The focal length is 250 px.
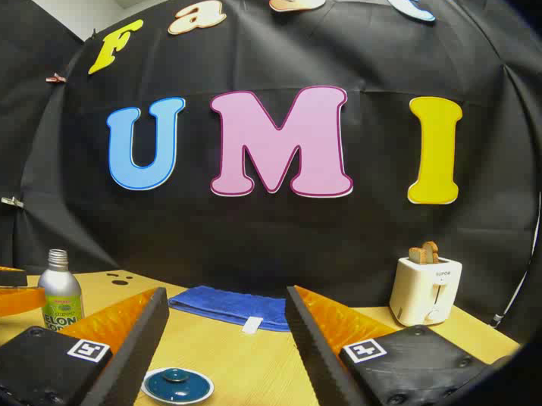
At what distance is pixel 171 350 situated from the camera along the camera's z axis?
13.88 inches

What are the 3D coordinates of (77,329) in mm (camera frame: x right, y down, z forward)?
(-86, 73, 72)

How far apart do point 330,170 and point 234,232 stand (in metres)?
0.327

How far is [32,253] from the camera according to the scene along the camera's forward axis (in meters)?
0.727

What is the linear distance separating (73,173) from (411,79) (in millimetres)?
1385

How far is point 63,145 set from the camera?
0.875 metres

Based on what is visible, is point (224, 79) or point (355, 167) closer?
point (355, 167)

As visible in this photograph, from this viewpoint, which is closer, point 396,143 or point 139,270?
point 396,143

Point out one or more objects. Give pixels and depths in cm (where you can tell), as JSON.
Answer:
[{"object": "white toaster", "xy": [427, 288]}, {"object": "lidded teacup", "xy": [177, 386]}, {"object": "bottle", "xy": [59, 300], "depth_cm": 20.1}]

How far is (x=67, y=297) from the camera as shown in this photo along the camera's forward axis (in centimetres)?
21.2

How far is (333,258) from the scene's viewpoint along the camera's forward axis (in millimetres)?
627

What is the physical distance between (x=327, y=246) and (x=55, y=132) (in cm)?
138.9

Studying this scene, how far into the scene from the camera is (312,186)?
622mm

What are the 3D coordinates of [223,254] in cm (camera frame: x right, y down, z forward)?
(-13.7, 17.7, 70.1)

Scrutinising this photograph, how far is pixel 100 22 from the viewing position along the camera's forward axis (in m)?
0.982

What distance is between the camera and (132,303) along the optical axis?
0.372 feet

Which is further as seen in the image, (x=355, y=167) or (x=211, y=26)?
(x=211, y=26)

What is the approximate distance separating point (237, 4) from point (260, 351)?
1.283 meters
